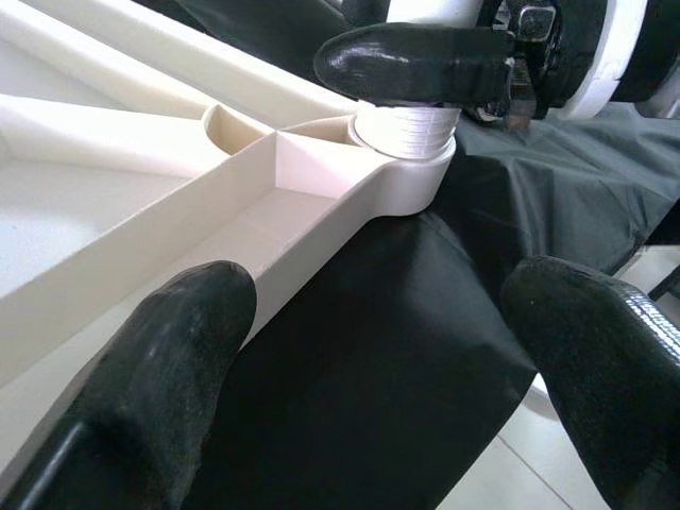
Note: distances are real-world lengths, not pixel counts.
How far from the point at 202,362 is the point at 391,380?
0.081 m

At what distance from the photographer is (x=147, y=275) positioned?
13.6 centimetres

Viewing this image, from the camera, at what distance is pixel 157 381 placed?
6.1cm

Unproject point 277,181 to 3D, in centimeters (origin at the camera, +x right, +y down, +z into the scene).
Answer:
(-2.7, -3.0, 17.9)

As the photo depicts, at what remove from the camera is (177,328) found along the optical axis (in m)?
0.067

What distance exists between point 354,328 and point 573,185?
0.165m

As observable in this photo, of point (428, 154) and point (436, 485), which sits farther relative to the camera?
point (428, 154)

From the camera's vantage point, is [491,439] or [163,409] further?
[491,439]

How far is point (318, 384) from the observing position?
0.134 m

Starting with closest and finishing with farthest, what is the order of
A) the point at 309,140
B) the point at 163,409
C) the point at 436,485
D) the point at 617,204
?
the point at 163,409 → the point at 436,485 → the point at 309,140 → the point at 617,204

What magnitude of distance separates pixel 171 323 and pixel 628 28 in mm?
139

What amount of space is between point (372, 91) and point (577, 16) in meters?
0.064

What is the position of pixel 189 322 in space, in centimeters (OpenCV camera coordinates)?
(-2.5, 1.1, 6.9)

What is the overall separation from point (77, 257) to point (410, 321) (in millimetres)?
108

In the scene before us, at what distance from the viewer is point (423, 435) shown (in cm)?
12.7

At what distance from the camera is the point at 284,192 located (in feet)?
0.585

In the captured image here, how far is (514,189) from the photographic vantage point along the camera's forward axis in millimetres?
221

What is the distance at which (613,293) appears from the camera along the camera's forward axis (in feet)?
0.229

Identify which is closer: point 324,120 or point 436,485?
point 436,485

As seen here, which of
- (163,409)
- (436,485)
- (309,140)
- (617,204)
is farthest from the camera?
(617,204)

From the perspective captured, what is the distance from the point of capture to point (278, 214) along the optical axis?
0.168m

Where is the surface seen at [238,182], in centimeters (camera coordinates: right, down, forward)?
(-3.9, -2.7, 16.1)
